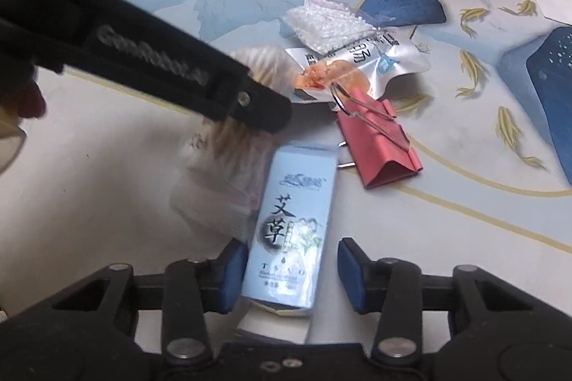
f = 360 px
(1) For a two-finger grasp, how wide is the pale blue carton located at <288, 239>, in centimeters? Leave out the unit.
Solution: 2.7
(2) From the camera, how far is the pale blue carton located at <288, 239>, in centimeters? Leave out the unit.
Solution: 13.5
